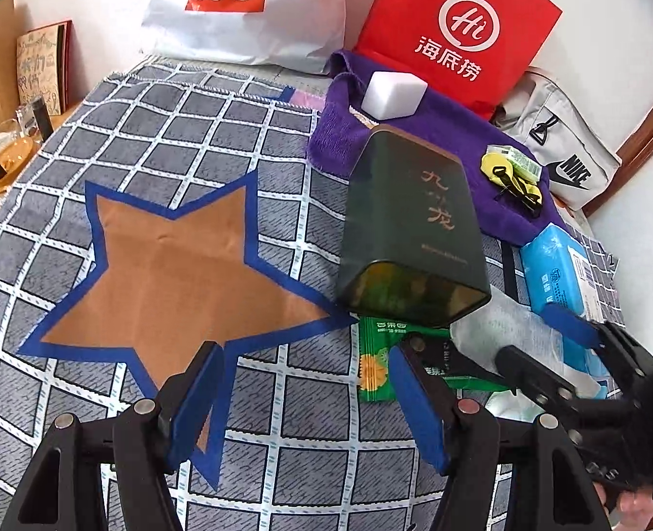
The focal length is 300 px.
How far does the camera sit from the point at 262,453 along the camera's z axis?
12.5 cm

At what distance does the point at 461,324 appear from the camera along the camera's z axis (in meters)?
0.177

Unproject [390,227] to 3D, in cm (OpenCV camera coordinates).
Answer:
(3.2, -1.8, 14.4)

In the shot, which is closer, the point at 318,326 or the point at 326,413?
the point at 326,413

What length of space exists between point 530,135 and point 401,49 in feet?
0.822

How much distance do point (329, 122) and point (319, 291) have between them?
0.413 ft

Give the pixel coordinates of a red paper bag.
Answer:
(457, 25)

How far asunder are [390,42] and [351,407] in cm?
40.2

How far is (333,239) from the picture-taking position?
0.203 meters

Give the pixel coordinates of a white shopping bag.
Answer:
(243, 1)

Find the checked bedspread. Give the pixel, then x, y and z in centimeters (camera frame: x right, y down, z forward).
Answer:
[69, 137], at (-21.4, -11.0, 16.3)

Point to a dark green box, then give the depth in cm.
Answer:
(413, 234), 14.6 cm

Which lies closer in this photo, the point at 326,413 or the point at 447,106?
the point at 326,413

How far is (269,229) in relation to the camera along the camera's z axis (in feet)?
0.621

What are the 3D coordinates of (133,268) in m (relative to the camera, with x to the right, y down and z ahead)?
(-0.111, 0.001, 0.146)

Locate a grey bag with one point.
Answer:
(563, 161)

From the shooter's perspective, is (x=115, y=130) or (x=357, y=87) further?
(x=357, y=87)

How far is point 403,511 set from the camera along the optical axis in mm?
128

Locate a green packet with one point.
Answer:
[384,360]

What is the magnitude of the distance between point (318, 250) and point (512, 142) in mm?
401

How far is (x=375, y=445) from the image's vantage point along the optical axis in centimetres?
14.5

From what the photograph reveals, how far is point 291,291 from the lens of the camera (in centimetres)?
17.5

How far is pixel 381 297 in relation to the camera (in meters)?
0.164
